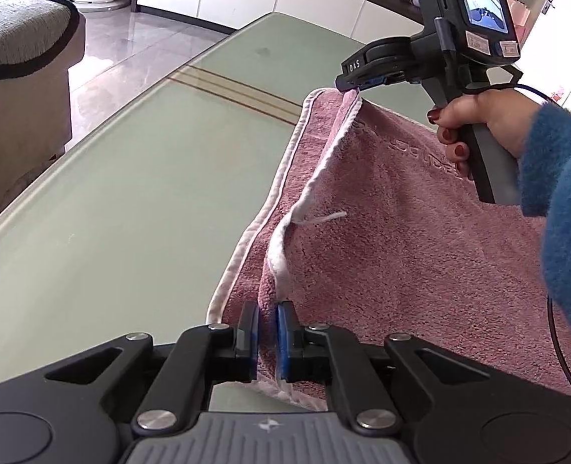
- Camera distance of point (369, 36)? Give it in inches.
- 57.4 inches
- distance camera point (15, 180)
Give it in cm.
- 67.5 centimetres
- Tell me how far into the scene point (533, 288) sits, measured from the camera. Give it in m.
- 0.291 metres
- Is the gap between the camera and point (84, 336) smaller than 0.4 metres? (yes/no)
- yes
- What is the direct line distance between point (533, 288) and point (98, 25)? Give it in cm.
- 193.3 centimetres
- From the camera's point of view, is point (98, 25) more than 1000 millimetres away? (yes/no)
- yes
